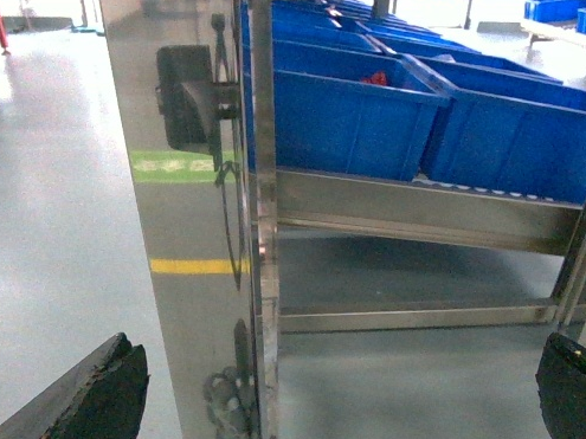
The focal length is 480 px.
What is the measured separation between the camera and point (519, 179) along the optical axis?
90.8 cm

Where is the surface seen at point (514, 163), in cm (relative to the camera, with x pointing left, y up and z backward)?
(-41.2, 10.4, -88.9)

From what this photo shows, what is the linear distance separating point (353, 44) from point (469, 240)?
793 mm

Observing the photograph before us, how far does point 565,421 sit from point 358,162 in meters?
0.789

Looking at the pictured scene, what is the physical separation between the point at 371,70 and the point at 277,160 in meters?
0.395

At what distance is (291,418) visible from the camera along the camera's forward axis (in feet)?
2.483

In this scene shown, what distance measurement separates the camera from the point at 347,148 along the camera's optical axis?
0.846 metres

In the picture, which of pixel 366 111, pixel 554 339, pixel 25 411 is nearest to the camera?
pixel 25 411

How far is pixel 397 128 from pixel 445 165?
0.406 ft

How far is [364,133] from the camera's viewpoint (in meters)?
0.835

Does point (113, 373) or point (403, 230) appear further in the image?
point (403, 230)

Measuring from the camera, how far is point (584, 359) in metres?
0.085

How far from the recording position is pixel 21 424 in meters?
0.070

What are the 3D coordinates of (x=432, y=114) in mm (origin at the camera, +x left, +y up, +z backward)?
(-238, 180, -823)

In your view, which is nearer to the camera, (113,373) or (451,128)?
(113,373)

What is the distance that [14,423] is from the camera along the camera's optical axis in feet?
0.232

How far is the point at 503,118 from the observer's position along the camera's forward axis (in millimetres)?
843
